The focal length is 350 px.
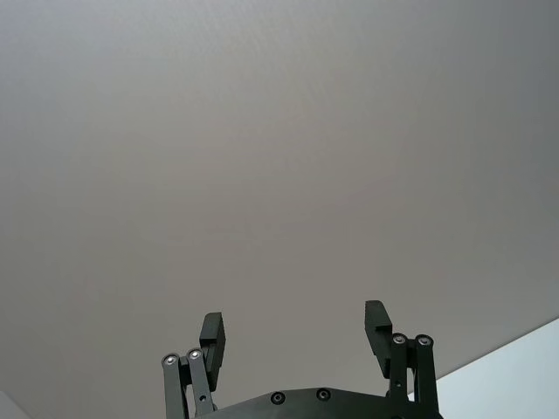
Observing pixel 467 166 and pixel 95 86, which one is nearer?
pixel 95 86

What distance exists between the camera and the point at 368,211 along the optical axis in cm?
41.1

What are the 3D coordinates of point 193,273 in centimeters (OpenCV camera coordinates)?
(-10.5, 8.3, 41.3)

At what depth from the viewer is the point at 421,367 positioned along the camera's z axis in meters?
0.145

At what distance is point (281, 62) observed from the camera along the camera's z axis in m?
0.368

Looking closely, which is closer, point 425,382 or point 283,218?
point 425,382

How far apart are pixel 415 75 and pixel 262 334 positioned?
0.359 metres

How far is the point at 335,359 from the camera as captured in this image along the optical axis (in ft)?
1.495

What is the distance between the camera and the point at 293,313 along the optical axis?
17.11 inches

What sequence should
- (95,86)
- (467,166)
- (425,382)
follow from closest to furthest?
(425,382) < (95,86) < (467,166)

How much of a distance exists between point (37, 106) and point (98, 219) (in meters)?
0.134

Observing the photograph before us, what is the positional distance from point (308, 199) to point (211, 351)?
26.3 cm

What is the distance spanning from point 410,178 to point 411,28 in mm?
164

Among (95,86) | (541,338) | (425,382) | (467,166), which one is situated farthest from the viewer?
(541,338)

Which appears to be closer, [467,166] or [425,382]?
[425,382]

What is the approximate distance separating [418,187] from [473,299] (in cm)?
17.8

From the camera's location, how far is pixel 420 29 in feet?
1.213

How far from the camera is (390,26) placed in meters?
0.367

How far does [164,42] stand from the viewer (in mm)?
357

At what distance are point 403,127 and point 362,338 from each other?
0.273m

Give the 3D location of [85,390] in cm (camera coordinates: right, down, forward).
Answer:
(-25.4, 24.2, 44.1)

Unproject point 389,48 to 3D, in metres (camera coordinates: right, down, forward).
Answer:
(0.118, -0.170, 0.372)

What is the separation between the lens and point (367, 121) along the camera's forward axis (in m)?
0.388
